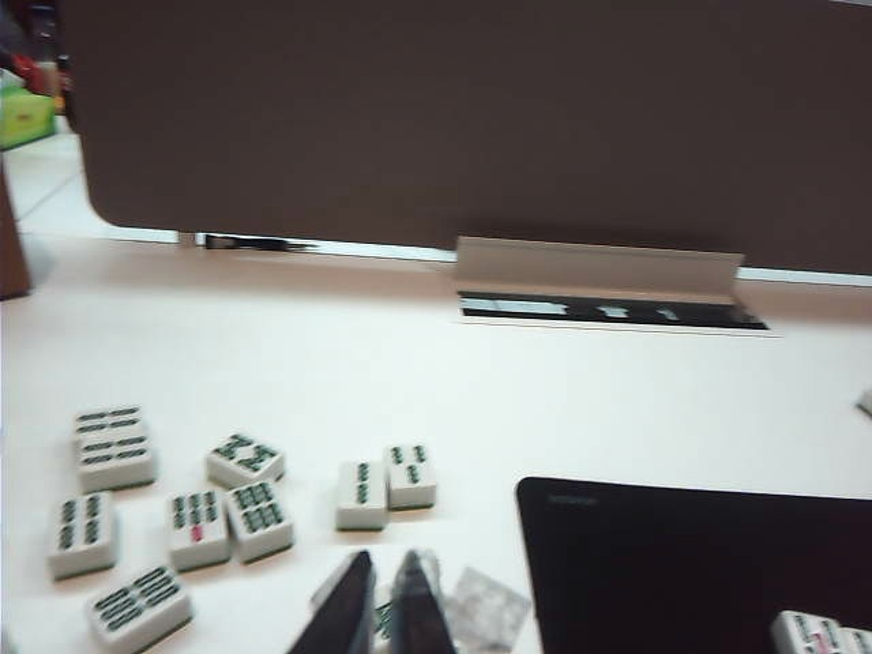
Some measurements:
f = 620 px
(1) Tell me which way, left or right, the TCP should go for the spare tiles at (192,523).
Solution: left
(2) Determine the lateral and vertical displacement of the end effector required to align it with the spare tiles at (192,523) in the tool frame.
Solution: left by 0.146m, down by 0.205m
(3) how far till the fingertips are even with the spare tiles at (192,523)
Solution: 0.204m
